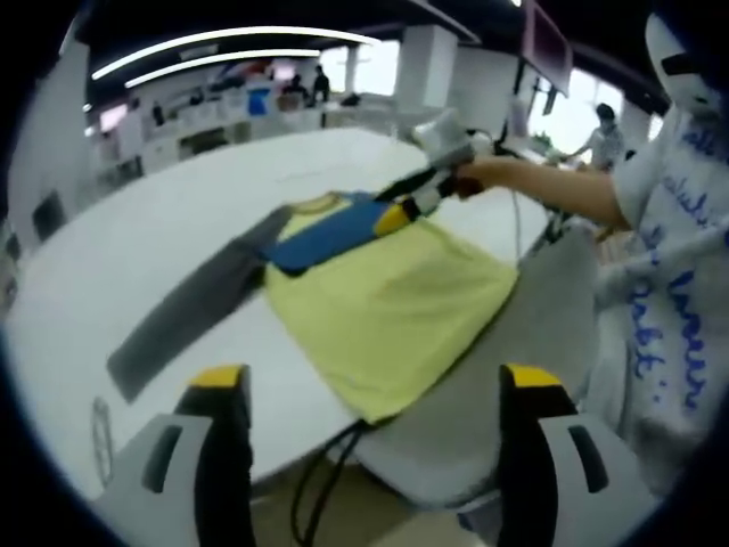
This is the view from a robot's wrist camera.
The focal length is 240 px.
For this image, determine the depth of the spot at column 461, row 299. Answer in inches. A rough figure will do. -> Depth: 14 in.
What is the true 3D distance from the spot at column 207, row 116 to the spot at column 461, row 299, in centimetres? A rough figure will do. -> My estimate is 253 cm.
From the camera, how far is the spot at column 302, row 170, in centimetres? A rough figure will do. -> That's 67 cm.
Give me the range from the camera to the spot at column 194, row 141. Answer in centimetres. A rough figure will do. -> The camera is 215 cm from the spot at column 194, row 141.
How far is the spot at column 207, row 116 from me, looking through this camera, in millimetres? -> Its depth is about 1540 mm.
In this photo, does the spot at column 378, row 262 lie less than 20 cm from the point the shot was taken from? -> No.
